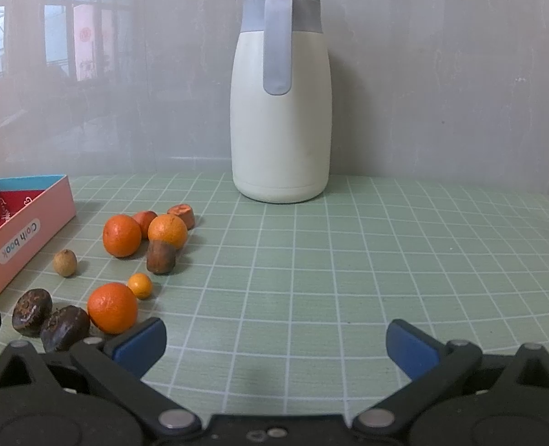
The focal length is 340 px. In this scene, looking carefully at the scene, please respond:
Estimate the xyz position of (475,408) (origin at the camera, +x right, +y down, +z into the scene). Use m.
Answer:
(0.040, 0.036, 0.052)

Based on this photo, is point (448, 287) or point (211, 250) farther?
point (211, 250)

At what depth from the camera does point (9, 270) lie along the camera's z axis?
271 mm

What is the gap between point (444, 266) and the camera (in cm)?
30.2

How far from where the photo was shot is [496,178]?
49.1 centimetres

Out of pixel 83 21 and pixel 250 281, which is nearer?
pixel 250 281

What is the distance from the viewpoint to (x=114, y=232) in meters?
0.301

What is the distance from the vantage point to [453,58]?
1.377ft

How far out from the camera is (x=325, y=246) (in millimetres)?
336

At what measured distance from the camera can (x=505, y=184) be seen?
0.493m

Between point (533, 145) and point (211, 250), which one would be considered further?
point (533, 145)

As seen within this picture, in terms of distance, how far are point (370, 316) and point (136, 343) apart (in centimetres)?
19.3

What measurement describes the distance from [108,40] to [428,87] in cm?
51.3

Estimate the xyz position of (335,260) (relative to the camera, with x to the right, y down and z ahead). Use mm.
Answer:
(57, 35, 315)

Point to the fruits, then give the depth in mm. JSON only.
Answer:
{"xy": [111, 307], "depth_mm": 212}

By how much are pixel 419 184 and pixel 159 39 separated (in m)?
0.459

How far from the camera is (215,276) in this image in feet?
0.959

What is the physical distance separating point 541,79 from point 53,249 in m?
0.756
